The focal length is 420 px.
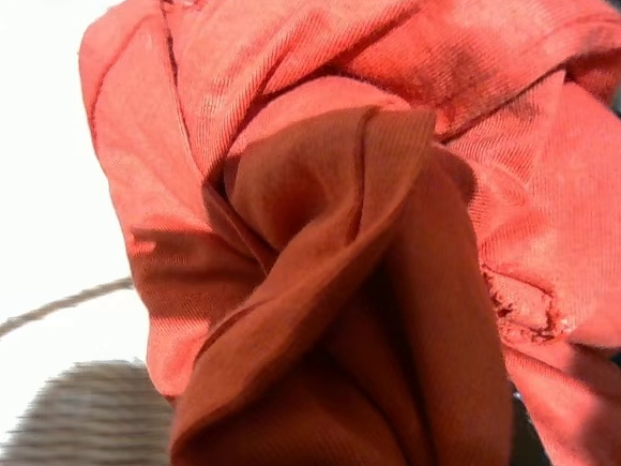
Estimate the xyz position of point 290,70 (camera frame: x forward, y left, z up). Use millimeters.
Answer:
(110, 5, 42)

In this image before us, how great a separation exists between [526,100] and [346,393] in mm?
95

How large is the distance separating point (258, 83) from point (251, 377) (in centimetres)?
7.5

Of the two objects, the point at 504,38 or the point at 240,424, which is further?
the point at 504,38

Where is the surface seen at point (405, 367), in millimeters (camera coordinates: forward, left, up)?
(72, -17, -24)

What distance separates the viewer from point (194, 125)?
0.11 metres

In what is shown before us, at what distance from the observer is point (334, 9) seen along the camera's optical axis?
0.356 ft

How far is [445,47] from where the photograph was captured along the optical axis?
4.40 inches

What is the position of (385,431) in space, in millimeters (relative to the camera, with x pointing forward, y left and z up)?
(68, -13, -33)

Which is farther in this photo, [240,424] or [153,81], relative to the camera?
[153,81]

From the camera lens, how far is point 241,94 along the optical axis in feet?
0.36

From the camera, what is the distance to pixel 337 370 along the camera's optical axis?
0.07 meters

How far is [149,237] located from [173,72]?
1.90 inches

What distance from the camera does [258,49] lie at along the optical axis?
0.354ft

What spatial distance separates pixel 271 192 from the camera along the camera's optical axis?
3.72 inches

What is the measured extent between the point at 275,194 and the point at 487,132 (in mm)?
66

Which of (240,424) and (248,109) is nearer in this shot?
(240,424)

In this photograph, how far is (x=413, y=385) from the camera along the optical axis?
7.1cm

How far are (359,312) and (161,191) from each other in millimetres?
76

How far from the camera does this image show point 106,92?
0.13 metres
